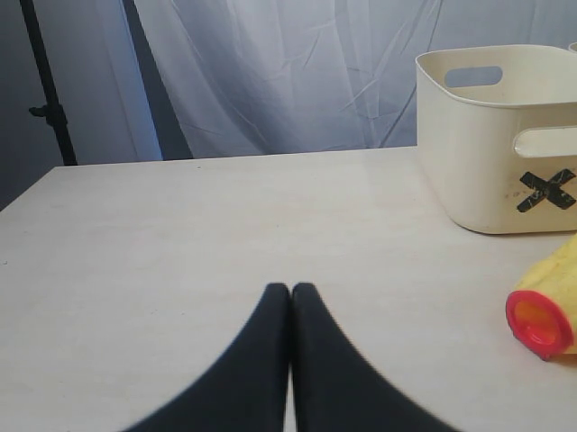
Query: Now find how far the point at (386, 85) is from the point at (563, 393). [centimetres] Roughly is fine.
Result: ~58 centimeters.
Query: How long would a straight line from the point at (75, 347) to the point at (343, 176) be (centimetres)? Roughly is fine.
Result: ~38 centimeters.
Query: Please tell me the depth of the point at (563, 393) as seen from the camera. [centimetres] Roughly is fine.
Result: ~30 centimeters.
